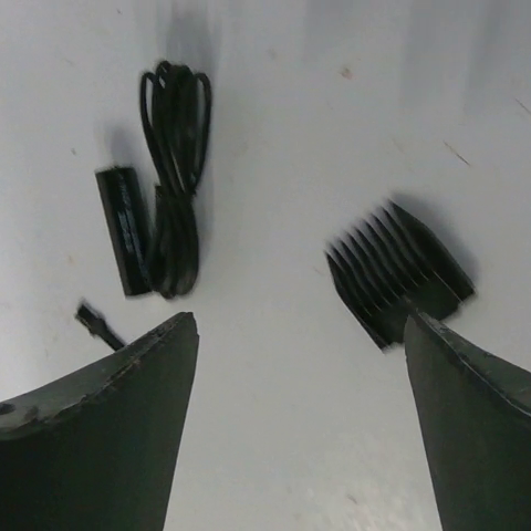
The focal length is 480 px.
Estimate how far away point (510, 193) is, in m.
0.187
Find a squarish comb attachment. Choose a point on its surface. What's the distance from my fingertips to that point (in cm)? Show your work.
Where the fingertips would meet: at (301, 322), depth ≈ 14.9 cm
Squarish comb attachment: at (399, 271), depth ≈ 20.3 cm
Ahead = object depth - fingertip depth = 20.3 - 14.9 = 5.4 cm
Right of the fingertips ≈ 4.2 cm
Down from the fingertips ≈ -1.5 cm
Total distance = √(ahead² + right² + down²) = √(5.4² + 4.2² + (-1.5)²) = 7.0 cm
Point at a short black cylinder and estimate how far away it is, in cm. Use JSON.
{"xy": [123, 228], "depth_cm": 23.3}
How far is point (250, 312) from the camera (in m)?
0.241
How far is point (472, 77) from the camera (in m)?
0.181
